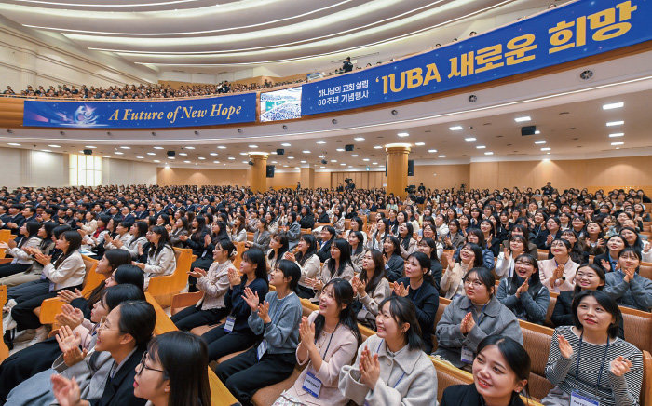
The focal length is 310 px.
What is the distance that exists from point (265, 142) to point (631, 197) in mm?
13278

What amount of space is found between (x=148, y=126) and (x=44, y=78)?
9.97m

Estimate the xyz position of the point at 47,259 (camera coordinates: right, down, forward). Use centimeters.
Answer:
(-326, 66, 362)

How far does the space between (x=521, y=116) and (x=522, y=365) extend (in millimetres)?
8868

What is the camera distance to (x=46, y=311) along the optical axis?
10.1ft

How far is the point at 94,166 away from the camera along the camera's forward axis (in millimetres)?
22531

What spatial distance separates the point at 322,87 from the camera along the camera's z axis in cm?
1129

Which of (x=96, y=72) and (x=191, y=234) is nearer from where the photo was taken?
(x=191, y=234)

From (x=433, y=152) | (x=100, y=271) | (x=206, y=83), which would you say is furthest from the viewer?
(x=206, y=83)

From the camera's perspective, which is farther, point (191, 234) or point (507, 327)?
point (191, 234)

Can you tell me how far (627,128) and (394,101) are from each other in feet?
25.1

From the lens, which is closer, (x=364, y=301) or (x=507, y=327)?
(x=507, y=327)

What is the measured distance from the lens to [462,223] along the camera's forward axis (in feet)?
18.5

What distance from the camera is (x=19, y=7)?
1664 centimetres

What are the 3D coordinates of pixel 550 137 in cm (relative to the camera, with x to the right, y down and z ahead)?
(849, -248, 1165)

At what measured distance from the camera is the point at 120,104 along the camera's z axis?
1469cm

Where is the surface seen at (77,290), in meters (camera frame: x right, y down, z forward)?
(-2.52, 0.89, 3.13)

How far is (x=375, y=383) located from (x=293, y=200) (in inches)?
439

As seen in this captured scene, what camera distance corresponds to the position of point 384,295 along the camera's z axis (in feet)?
9.02

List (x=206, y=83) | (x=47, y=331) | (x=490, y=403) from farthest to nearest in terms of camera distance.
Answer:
(x=206, y=83) → (x=47, y=331) → (x=490, y=403)

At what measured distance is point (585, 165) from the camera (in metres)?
16.8

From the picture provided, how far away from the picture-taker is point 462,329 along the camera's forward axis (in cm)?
200

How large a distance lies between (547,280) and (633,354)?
5.80 feet
